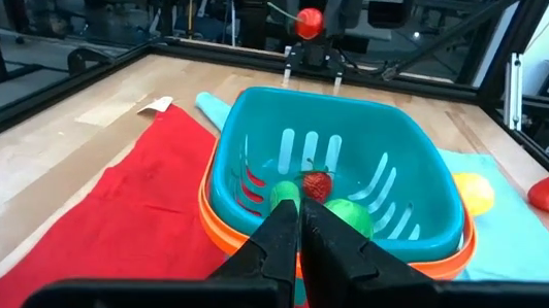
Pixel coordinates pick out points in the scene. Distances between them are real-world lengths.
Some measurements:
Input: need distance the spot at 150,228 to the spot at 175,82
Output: 36.7 cm
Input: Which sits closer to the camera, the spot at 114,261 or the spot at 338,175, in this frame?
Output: the spot at 114,261
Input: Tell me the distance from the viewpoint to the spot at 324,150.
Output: 38.1 cm
